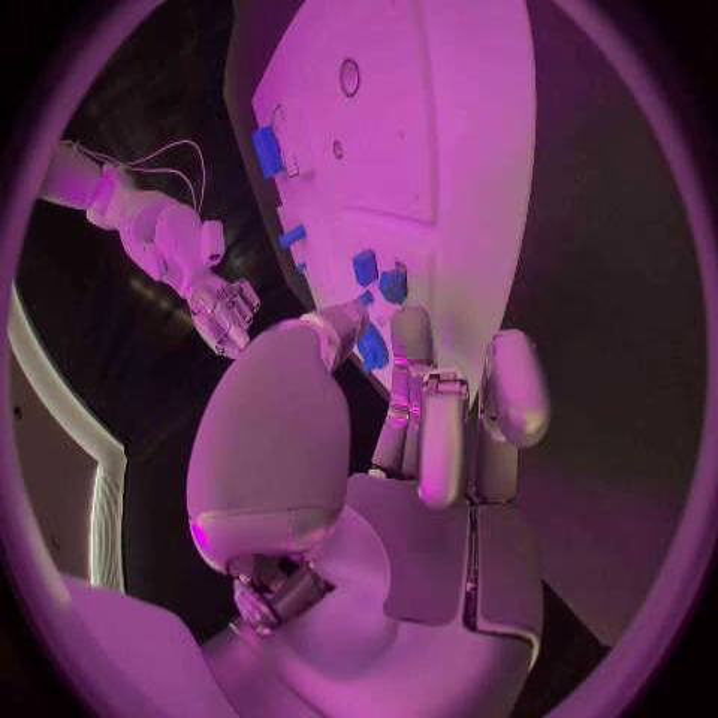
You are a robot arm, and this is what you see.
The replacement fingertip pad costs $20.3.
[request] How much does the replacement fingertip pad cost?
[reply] The replacement fingertip pad costs $20.3.
[request] The blue cylinder at [269, 150] or the point at [397, 154]: which one is nearer the camera?
[reply] The point at [397, 154], it seems.
[request] Hey, which is nearer the camera, the point at [459, 174] or the small blue peg at [371, 349]?
[reply] The point at [459, 174] is the nearer one.
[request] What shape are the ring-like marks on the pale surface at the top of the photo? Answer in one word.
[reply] Circular
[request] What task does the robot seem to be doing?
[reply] It seems to be reaching for or handling small blue objects on a pale surface.
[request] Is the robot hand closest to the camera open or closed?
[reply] It looks at least partly open, with its fingers spread apart.
